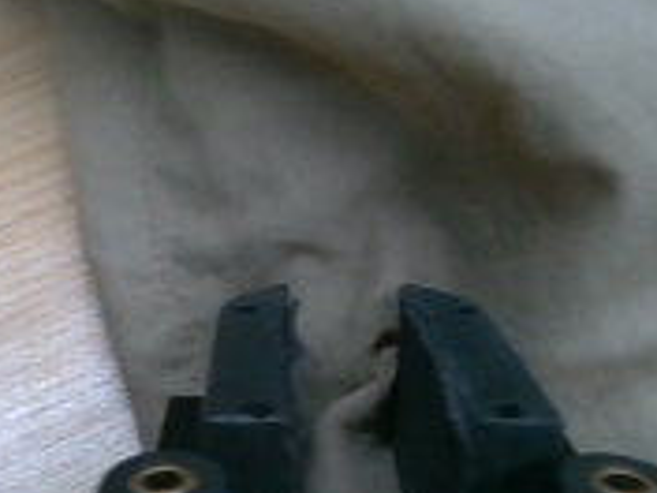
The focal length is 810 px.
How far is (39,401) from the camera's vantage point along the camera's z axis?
0.355ft

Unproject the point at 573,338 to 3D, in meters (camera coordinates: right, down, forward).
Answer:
(0.032, 0.012, 0.110)

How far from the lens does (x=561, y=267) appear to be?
0.115 meters

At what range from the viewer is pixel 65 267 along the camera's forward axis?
11.8cm

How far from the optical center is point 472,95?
12.2 cm

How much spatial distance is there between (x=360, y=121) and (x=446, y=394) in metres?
0.058

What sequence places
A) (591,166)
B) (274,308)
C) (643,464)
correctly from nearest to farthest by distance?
(643,464) → (274,308) → (591,166)

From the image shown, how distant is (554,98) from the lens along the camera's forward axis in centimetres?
11.9

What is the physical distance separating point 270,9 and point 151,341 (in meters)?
0.055

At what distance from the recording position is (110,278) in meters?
0.106

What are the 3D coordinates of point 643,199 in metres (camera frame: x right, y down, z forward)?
(0.044, -0.006, 0.119)

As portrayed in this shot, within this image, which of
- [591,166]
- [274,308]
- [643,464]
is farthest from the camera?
[591,166]

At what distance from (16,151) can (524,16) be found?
8.3 centimetres

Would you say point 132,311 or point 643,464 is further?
point 132,311

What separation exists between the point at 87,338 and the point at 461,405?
5.7 centimetres

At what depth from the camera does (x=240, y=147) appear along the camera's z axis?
0.118 meters

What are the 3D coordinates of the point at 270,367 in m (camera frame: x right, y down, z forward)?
(-0.006, 0.012, 0.082)

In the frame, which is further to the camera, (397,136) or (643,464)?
(397,136)

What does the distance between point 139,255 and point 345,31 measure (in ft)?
0.152

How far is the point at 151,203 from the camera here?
111 mm

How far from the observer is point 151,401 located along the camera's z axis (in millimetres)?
100

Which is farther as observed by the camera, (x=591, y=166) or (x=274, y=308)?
(x=591, y=166)
